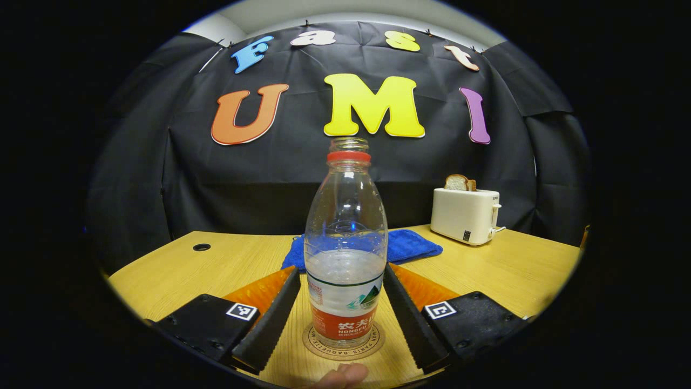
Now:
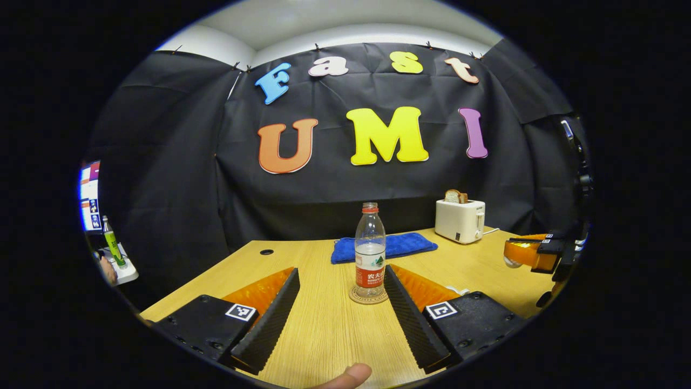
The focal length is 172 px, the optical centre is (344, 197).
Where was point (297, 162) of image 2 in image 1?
[254, 130]
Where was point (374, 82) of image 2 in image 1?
[363, 53]
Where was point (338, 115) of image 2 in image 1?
[314, 81]
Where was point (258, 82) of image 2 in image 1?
[235, 54]
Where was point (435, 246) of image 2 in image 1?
[439, 249]
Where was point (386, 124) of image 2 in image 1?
[374, 91]
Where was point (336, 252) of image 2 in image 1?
[292, 252]
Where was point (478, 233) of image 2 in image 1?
[492, 231]
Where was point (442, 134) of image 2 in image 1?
[441, 112]
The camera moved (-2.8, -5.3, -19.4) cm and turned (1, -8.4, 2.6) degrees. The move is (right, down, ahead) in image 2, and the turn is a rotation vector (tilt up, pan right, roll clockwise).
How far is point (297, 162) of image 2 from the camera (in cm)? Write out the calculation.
In image 1: (254, 130)
Lens distortion: too large to triangulate
Depth: about 69.8 cm
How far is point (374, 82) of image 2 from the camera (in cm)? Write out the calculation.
In image 1: (363, 53)
Lens distortion: too large to triangulate
Depth: about 67.2 cm
